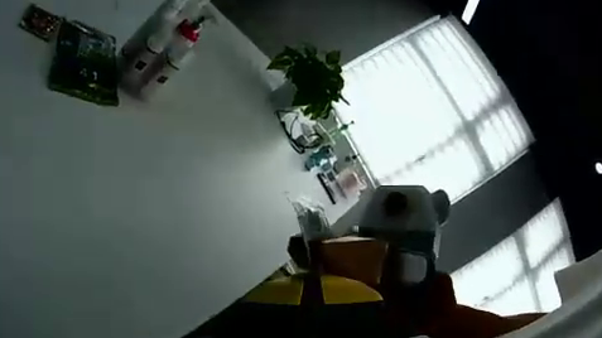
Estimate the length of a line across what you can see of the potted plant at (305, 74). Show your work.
True size ≈ 35.8 cm
Edge pixels: (302, 47), (311, 117)
Apparent size = √((311 − 302)² + (117 − 47)²) = 71 px
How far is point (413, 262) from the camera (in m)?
0.160
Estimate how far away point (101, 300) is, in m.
0.160
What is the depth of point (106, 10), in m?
0.343
